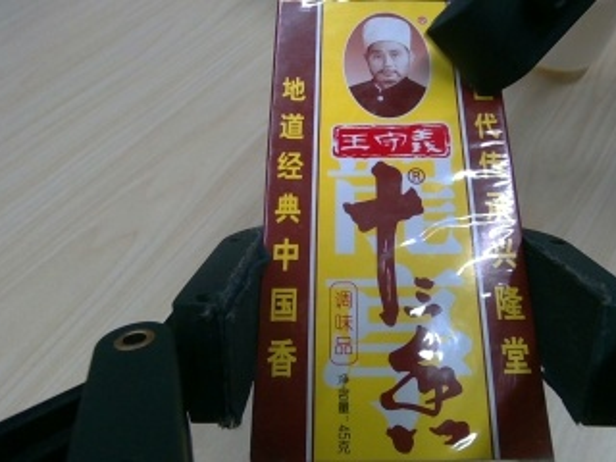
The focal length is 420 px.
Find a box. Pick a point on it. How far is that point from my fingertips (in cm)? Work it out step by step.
Where the fingertips would meet: pixel (390, 259), depth: about 11.4 cm
Box: pixel (397, 380), depth: about 7.5 cm
Ahead = object depth - fingertip depth = 7.5 - 11.4 = -3.9 cm
Right of the fingertips: about -0.2 cm
Down from the fingertips: about 1.9 cm
Total distance = sqrt(ahead^2 + right^2 + down^2) = sqrt((-3.9)^2 + (-0.2)^2 + 1.9^2) = 4.3 cm
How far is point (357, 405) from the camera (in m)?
0.073
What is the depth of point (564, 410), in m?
0.149
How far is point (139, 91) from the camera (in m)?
0.283
